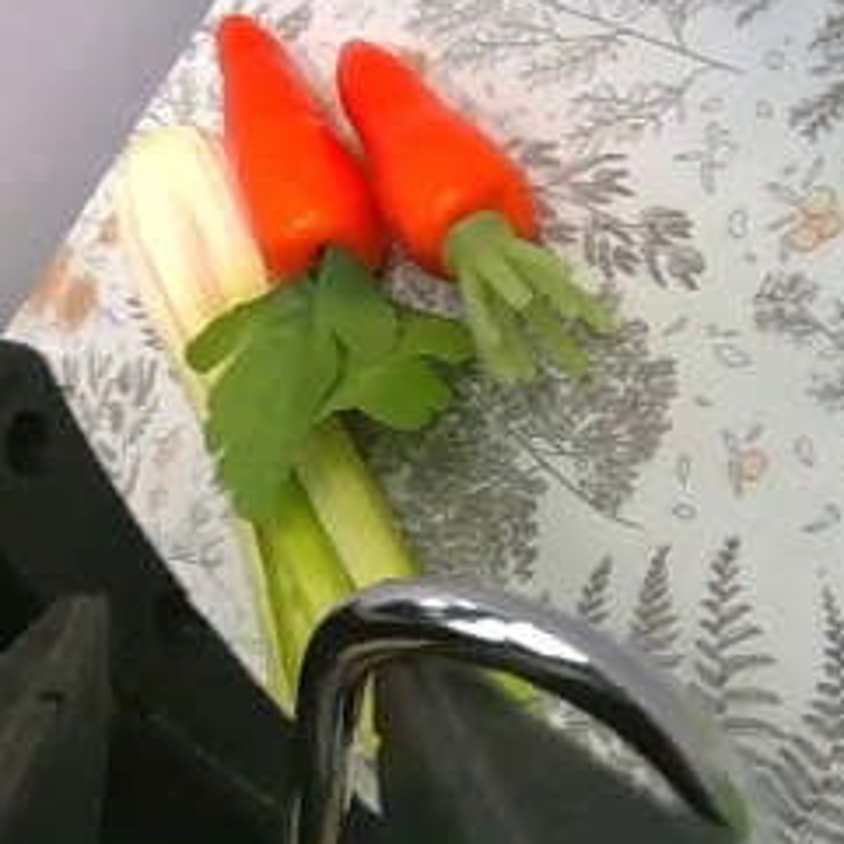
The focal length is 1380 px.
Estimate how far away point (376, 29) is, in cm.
52.3
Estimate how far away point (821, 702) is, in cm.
31.6
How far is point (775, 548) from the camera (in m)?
0.336
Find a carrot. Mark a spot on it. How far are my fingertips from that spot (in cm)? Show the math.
Where the fingertips would meet: at (240, 627), depth ≈ 14.9 cm
Carrot: at (457, 204), depth ≈ 40.7 cm
Forward = object depth - fingertip depth = 40.7 - 14.9 = 25.8 cm
Right of the fingertips ≈ 6.2 cm
Down from the fingertips ≈ -9.1 cm
Straight-line distance = √(forward² + right² + down²) = √(25.8² + 6.2² + (-9.1)²) = 28.1 cm
